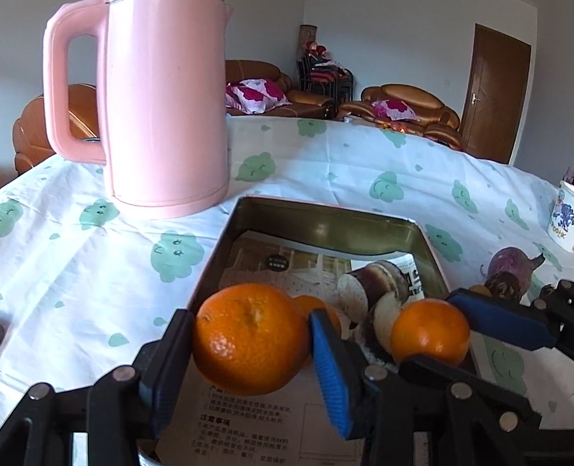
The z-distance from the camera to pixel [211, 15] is 0.208 m.
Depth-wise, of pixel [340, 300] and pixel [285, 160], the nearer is pixel [340, 300].
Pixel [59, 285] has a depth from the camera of 0.177 m.
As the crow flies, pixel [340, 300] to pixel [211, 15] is 0.264 m.
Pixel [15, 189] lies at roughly 0.238 m from the camera.
